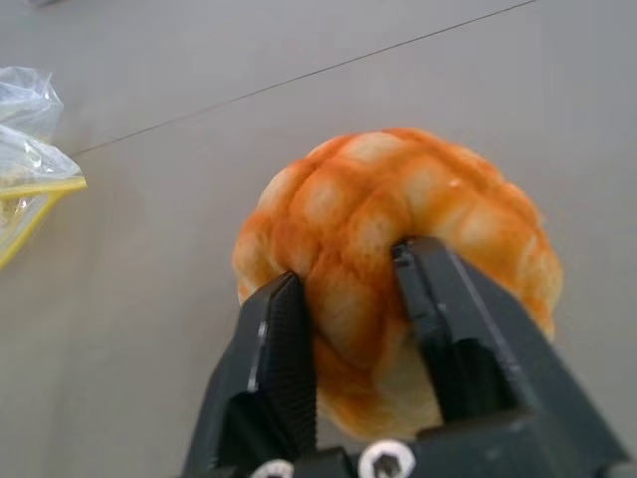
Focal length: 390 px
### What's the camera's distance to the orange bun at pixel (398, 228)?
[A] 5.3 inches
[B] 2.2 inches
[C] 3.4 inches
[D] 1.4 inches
C

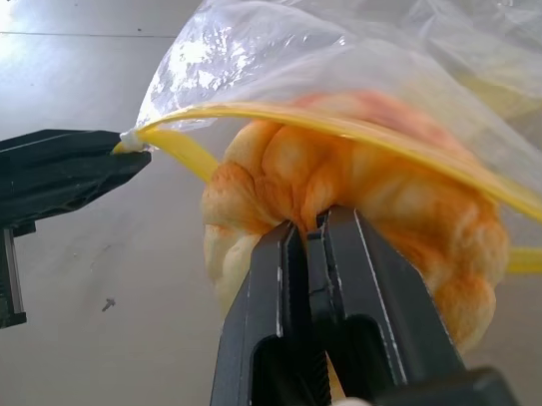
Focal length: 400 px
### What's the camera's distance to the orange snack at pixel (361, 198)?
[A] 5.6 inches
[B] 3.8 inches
B

